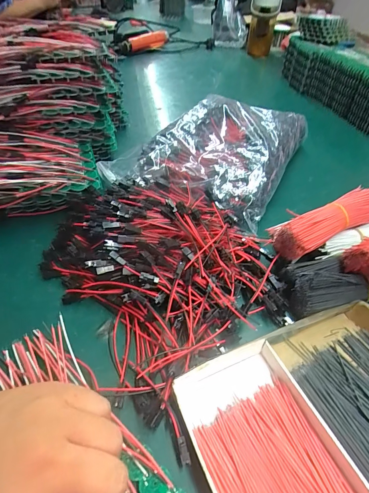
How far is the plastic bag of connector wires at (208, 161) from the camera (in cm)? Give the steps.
Opposite edges: (98, 162), (260, 220)
Real span: about 28.2 cm
Span in pixels = sqrt((260 - 98)^2 + (220 - 162)^2) = 172 px
Focal length: about 310 px
Distance = focal length * real span / span in pixels = 310 * 28.2 / 172 = 50.8 cm
